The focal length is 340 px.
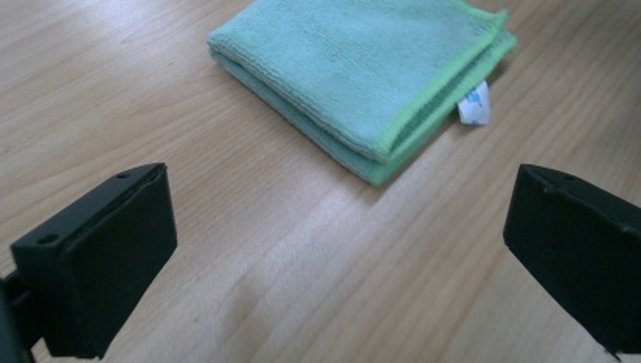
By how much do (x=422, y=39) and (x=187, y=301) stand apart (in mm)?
166

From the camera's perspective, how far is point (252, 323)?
13.1 centimetres

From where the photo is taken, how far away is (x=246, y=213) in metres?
0.152

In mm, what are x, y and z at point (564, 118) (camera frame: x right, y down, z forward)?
(130, -34, 179)

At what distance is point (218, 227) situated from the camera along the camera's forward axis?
0.488ft

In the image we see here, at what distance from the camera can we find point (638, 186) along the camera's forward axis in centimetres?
16.0

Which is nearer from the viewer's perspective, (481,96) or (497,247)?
(497,247)

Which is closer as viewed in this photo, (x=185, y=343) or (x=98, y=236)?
(x=98, y=236)

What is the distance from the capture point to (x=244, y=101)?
0.182 meters

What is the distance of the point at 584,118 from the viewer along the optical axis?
0.179 metres

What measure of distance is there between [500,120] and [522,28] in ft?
0.261

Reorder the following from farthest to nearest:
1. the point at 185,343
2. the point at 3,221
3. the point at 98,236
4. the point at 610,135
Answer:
the point at 610,135
the point at 3,221
the point at 185,343
the point at 98,236

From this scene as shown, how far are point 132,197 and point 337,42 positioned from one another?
0.430 feet

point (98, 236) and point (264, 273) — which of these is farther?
point (264, 273)

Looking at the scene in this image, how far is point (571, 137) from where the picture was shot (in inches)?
6.82

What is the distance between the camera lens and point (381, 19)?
0.584ft

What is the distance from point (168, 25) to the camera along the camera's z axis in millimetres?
210

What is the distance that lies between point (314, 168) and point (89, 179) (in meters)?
0.107

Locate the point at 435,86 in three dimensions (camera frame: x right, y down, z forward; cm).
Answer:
(5.3, -4.4, 15.6)

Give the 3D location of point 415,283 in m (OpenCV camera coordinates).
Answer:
(0.039, 0.042, 0.138)

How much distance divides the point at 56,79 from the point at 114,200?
0.175m

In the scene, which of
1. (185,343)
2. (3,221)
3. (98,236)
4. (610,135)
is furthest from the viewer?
(610,135)

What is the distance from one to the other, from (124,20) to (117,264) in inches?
8.15
